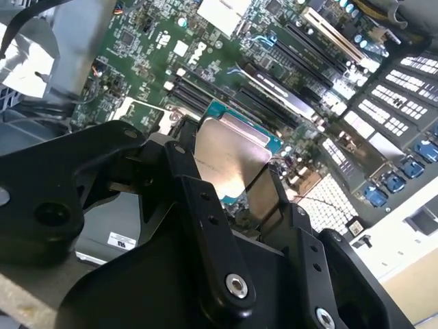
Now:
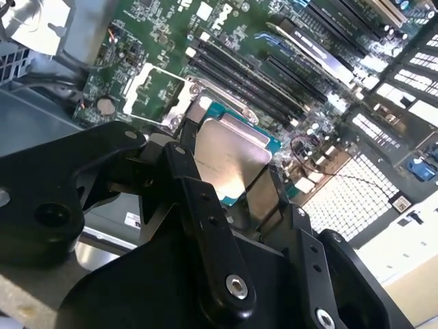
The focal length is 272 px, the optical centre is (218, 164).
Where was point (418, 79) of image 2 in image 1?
[377, 111]
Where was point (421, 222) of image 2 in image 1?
[370, 246]
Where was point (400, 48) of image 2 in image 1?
[363, 79]
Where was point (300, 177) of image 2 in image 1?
hidden
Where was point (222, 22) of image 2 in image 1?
[197, 58]
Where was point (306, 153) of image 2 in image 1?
[282, 173]
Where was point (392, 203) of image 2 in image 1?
[348, 227]
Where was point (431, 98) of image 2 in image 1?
[386, 131]
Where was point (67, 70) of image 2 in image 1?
[56, 98]
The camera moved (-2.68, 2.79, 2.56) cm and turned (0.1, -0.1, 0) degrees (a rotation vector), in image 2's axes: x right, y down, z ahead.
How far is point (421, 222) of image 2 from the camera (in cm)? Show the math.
Same point in image 1: (370, 246)
Lens distortion: small
Corrected for the turn = (370, 246) rotated by (-0.1, 0.1, 0) degrees = (371, 247)
Disparity in x = 371 - 421 = -50 px
Pixels from centre = 371 - 218 = 153 px
Depth = (focal length * move right - pixels from centre * move ahead) / disparity = (272 * (-2.68) - 153 * 2.56) / (-50) = (-728.96 - 391.68) / (-50) = -1120.64 / (-50) = 22.4 cm
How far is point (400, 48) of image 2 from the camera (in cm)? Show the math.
Same point in image 1: (363, 79)
Lens distortion: small
Corrected for the turn = (363, 79) rotated by (-0.1, 0.1, 0) degrees = (364, 79)
Disparity in x = 364 - 400 = -36 px
Pixels from centre = 364 - 218 = 146 px
Depth = (focal length * move right - pixels from centre * move ahead) / disparity = (272 * (-2.68) - 146 * 2.56) / (-36) = (-728.96 - 373.76) / (-36) = -1102.72 / (-36) = 30.6 cm
